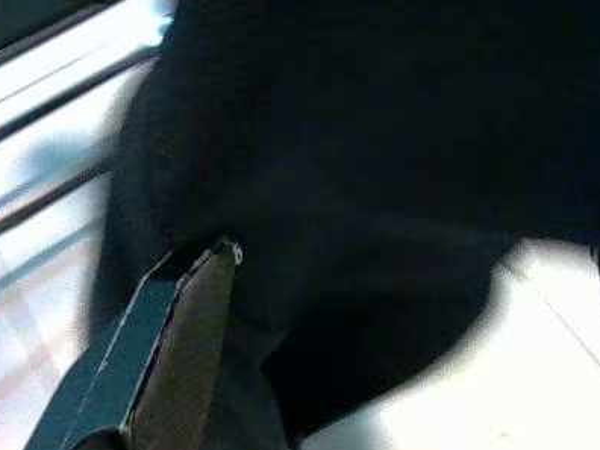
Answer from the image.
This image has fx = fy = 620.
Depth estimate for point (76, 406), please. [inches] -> 2.9 inches
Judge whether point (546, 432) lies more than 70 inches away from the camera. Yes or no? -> No
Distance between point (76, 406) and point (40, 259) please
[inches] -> 32.7 inches
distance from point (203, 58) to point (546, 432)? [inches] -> 30.1 inches
